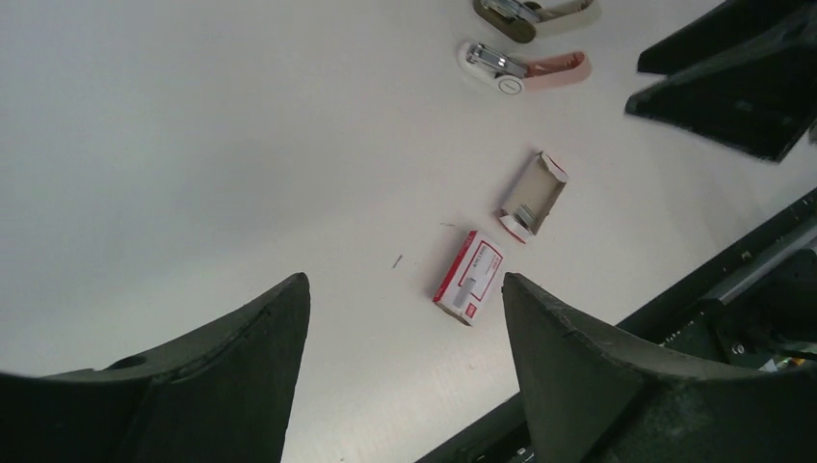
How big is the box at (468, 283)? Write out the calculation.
Real span ≈ 6.9 cm
Edges: (452, 314), (493, 240)
Span in the image = √((493 - 452)² + (314 - 240)²) = 85 px
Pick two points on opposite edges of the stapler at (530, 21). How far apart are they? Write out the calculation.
Real span ≈ 9.0 cm
Edges: (487, 21), (591, 21)
Span in the image = 591 - 487 = 104 px
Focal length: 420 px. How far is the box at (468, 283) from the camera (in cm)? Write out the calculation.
Depth = focal length · real span / span in the image = 420 · 6.9 / 85 = 34.1 cm
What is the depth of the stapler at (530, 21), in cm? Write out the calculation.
Depth = focal length · real span / span in the image = 420 · 9.0 / 104 = 36.3 cm
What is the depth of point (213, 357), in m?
0.078
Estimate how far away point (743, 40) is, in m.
0.235
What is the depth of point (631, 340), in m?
0.087
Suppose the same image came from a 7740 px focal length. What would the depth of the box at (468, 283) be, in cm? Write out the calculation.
Depth = focal length · real span / span in the image = 7740 · 6.9 / 85 = 628.3 cm
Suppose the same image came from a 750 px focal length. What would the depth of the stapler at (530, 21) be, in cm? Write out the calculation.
Depth = focal length · real span / span in the image = 750 · 9.0 / 104 = 64.9 cm
